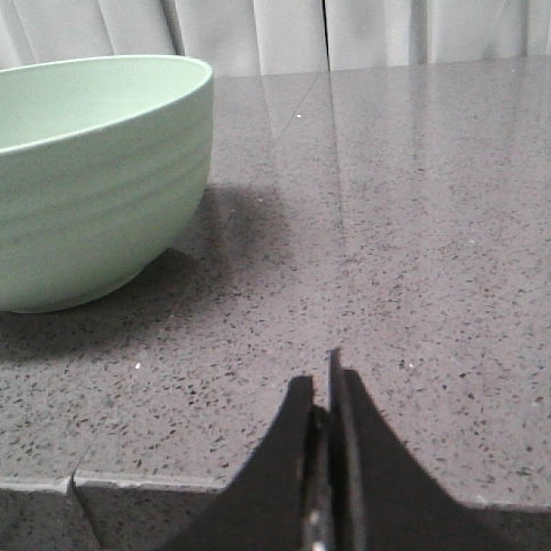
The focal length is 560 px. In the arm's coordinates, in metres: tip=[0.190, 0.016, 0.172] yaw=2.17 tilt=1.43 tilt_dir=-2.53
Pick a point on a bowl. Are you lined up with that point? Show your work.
Bowl: at (68, 172)
Where the gripper would land if lowered straight down: below the picture
Offset right in the picture ≈ -0.093 m
Offset up in the picture ≈ 0.113 m
Picture right, in the arm's axes = (cos(yaw), sin(yaw)) = (cos(2.17), sin(2.17)) = (-0.564, 0.826)
Picture up, in the arm's axes = (-sin(yaw), cos(yaw)) = (-0.826, -0.564)
Move = offset right * picture right + offset up * picture up = -0.093 * (-0.564, 0.826) + 0.113 * (-0.826, -0.564) = (-0.041, -0.141) m
Target = tip + move = (0.190, 0.016) + (-0.041, -0.141) = (0.149, -0.125) m
Length of the move = sqrt((-0.041)^2 + (-0.141)^2) = 0.147 m
Lined up (within 0.02 m)? 0.147 >= 0.02, so no
